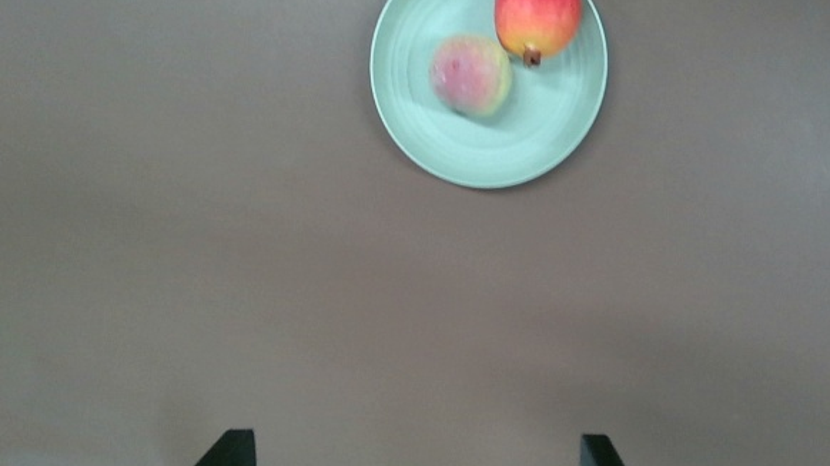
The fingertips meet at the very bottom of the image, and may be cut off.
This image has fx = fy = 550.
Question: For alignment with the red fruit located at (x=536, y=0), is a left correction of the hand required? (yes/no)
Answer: no

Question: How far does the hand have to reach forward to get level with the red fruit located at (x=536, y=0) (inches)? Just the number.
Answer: 12.7

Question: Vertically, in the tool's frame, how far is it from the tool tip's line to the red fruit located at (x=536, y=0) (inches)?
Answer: up: 9.0

